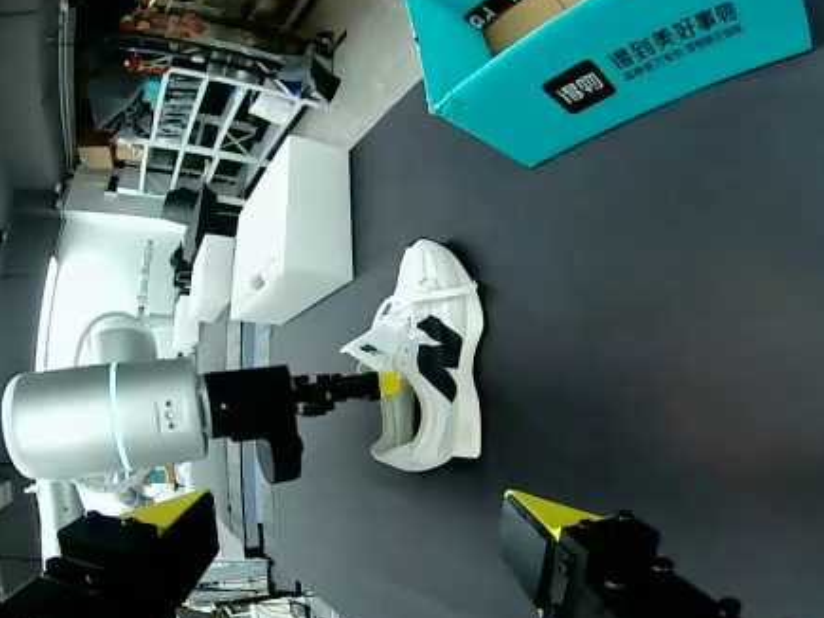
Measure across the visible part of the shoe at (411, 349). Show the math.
Physical size ≈ 28.2 cm
Opposite edges: (408, 471), (415, 241)
Size in the image = √((415 − 408)² + (471 − 241)²) = 230 px
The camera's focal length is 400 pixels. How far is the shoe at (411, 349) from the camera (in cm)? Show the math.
Distance = focal length × physical size ÷ size in the image = 400 × 28.2 ÷ 230 = 49.0 cm
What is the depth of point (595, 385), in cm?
32.9
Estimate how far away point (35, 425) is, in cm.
23.7
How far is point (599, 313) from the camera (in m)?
0.329
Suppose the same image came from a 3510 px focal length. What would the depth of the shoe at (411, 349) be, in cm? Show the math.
Distance = focal length × physical size ÷ size in the image = 3510 × 28.2 ÷ 230 = 430.4 cm
